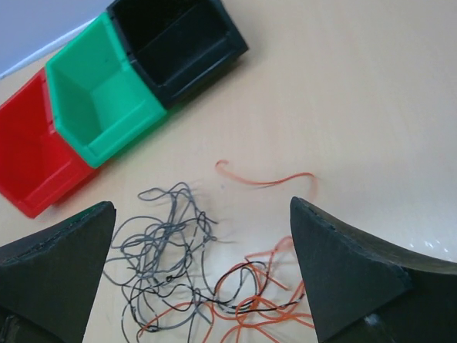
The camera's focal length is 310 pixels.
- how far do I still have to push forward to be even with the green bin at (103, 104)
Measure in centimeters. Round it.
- The forward offset of the green bin at (103, 104) from the gripper's fingertips along the tool axis is 30 centimeters.
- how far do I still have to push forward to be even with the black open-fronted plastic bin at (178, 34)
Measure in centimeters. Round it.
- The forward offset of the black open-fronted plastic bin at (178, 34) from the gripper's fingertips along the tool axis is 36 centimeters.
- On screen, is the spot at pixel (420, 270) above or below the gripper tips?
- The spot at pixel (420, 270) appears below the gripper tips in the photo.
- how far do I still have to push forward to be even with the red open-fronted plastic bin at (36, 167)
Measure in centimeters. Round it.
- The forward offset of the red open-fronted plastic bin at (36, 167) from the gripper's fingertips along the tool axis is 22 centimeters.
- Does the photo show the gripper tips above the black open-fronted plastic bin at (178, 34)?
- No.
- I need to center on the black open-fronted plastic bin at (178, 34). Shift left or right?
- For alignment with the black open-fronted plastic bin at (178, 34), the direction of travel is left.
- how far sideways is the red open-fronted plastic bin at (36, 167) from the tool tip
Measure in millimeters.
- The side-to-side move that centers the gripper on the red open-fronted plastic bin at (36, 167) is 263 millimeters left.
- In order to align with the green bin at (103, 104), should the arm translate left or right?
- For alignment with the green bin at (103, 104), the direction of travel is left.
